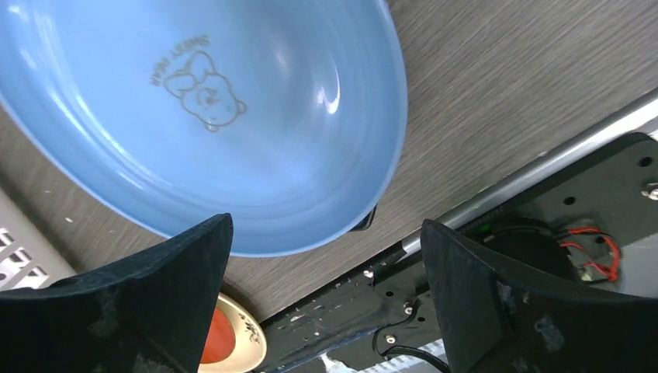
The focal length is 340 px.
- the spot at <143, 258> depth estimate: 9.5 cm
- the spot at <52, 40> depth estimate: 16.0 cm
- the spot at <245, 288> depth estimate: 30.2 cm
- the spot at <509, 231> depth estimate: 21.1 cm
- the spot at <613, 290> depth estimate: 23.9 cm
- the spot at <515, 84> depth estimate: 17.7 cm
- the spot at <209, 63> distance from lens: 16.1 cm
